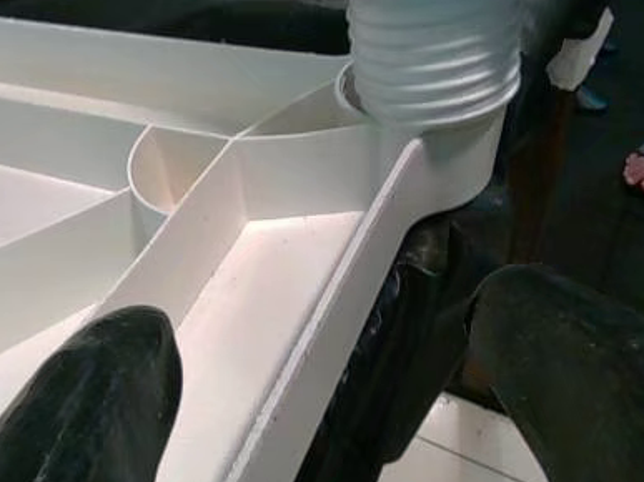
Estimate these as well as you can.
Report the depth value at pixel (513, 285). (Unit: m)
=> Around 0.098 m
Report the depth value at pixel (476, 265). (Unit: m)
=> Around 0.230 m
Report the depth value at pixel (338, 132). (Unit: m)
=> Around 0.200 m
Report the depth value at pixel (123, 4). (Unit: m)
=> Around 0.317 m
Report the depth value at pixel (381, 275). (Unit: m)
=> Around 0.190 m
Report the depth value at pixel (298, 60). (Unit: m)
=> Around 0.231 m
